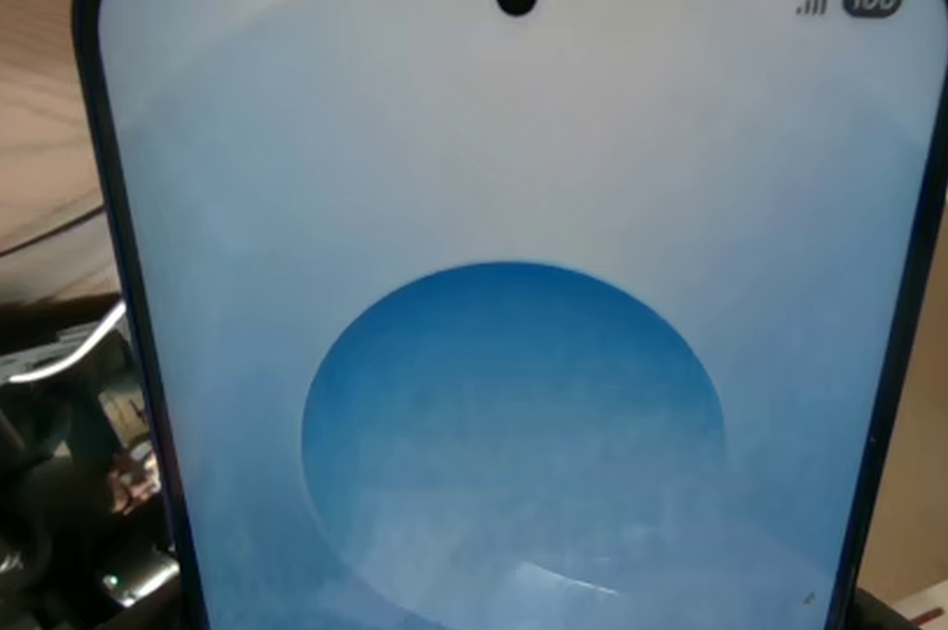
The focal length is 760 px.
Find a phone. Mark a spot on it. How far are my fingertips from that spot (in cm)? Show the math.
Where the fingertips would meet: at (514, 623), depth ≈ 9.5 cm
Phone: at (524, 176), depth ≈ 6.7 cm
Ahead = object depth − fingertip depth = 6.7 − 9.5 = -2.8 cm
Right of the fingertips ≈ 0.1 cm
Down from the fingertips ≈ -4.9 cm
Straight-line distance = √(ahead² + right² + down²) = √((-2.8)² + 0.1² + (-4.9)²) = 5.6 cm
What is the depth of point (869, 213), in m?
0.067
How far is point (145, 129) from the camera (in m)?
0.066
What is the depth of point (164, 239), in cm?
6.9
